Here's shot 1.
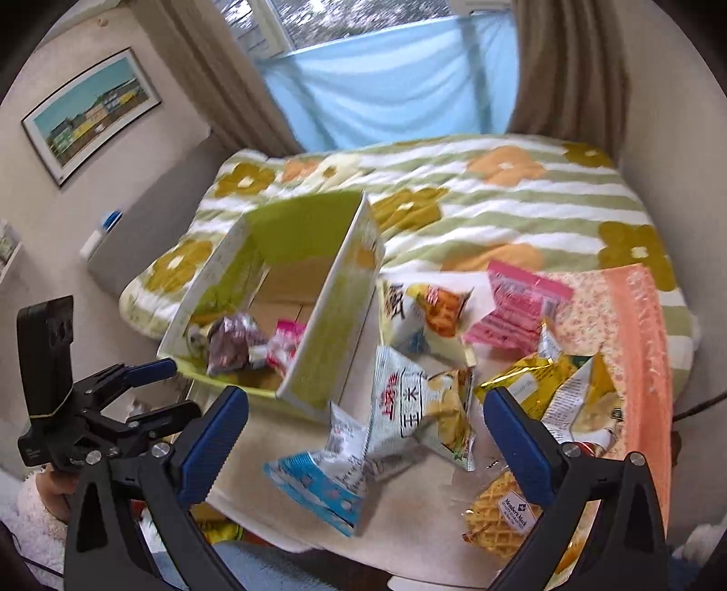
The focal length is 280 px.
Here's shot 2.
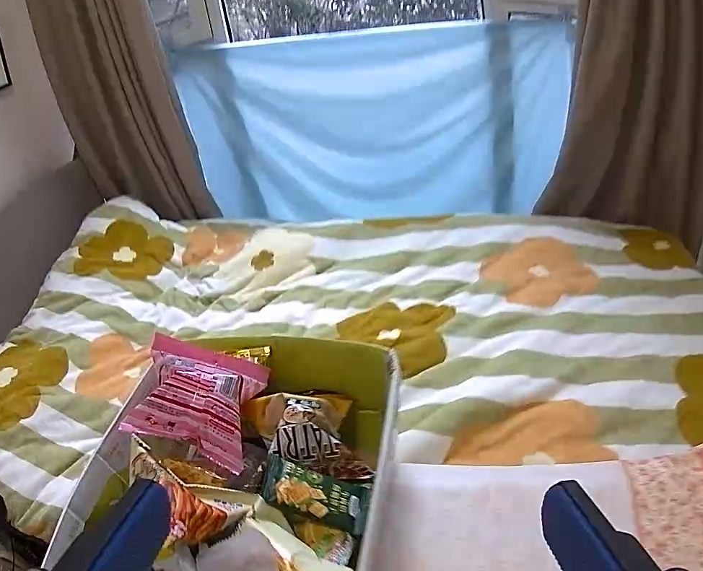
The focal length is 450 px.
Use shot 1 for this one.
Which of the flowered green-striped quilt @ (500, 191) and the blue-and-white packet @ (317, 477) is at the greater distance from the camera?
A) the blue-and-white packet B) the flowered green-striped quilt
B

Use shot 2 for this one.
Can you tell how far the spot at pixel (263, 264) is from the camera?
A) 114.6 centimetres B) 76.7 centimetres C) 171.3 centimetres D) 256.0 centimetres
A

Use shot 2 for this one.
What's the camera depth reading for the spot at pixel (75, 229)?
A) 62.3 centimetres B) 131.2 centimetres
B

